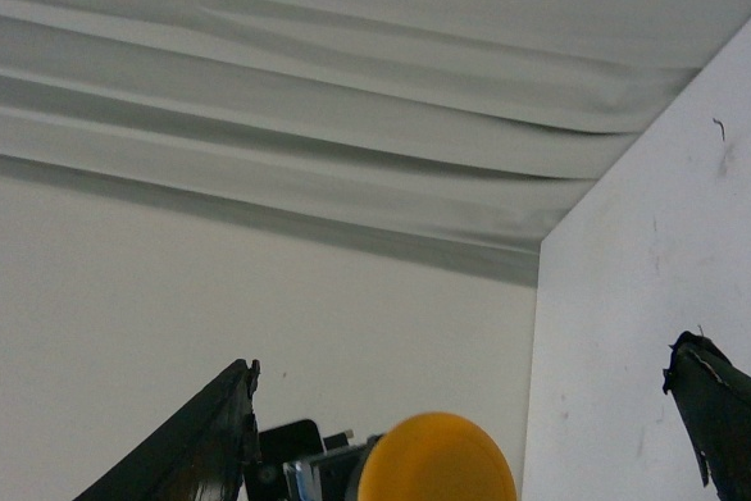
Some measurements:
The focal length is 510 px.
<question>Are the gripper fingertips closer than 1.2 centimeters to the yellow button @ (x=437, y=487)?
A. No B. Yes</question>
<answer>A</answer>
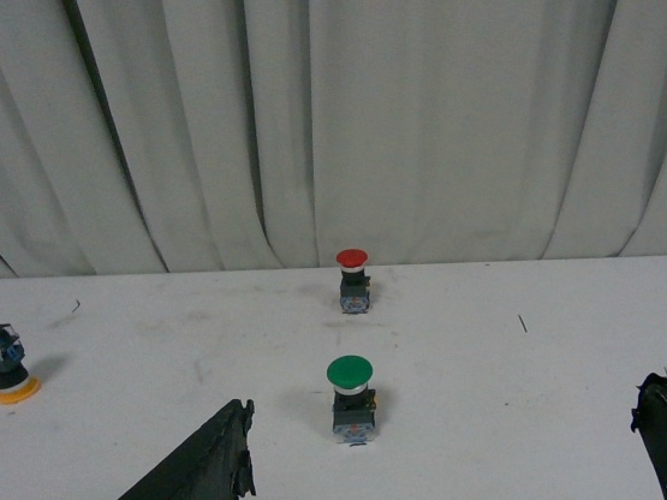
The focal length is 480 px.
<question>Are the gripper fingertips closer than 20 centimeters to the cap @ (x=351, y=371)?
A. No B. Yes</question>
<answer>A</answer>
